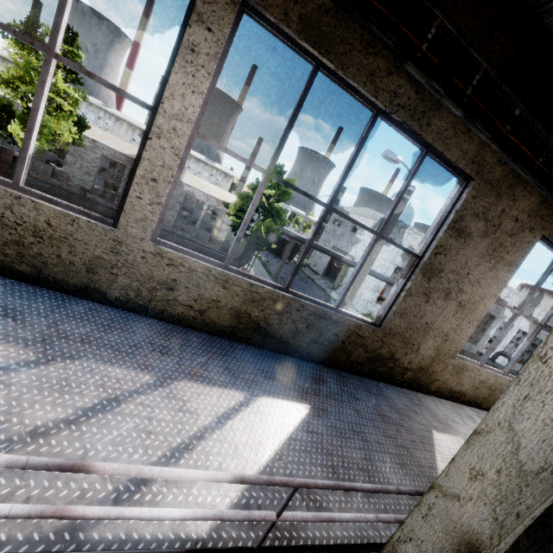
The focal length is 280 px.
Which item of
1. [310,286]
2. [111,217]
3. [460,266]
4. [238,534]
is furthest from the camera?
[310,286]

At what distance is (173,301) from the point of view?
3502 millimetres

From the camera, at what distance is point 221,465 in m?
2.12

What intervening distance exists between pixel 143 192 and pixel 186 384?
207 centimetres

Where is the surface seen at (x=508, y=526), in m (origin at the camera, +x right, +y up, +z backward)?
(1.05, -1.13, -1.25)

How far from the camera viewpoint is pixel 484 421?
4.82 feet

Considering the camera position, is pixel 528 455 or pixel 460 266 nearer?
pixel 528 455

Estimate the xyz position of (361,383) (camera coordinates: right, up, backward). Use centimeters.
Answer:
(142, -178, -461)

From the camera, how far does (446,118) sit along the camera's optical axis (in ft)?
11.8

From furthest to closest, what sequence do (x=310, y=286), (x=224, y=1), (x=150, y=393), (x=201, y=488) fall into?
(x=310, y=286), (x=224, y=1), (x=150, y=393), (x=201, y=488)

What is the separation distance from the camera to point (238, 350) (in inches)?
149

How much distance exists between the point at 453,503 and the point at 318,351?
2.95 metres

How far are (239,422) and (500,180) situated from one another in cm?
492

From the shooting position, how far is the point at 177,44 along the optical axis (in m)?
2.69

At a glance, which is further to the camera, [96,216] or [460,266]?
[460,266]

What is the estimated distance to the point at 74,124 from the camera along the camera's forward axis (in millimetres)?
17172

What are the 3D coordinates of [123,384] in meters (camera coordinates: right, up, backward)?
(-1.33, -0.93, -2.39)

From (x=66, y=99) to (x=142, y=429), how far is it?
69.3 ft

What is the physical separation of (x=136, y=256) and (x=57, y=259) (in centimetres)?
78

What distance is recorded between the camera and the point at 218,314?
12.2 ft

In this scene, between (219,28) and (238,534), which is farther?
(219,28)

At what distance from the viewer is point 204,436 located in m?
2.29

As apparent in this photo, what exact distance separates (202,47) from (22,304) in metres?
3.06
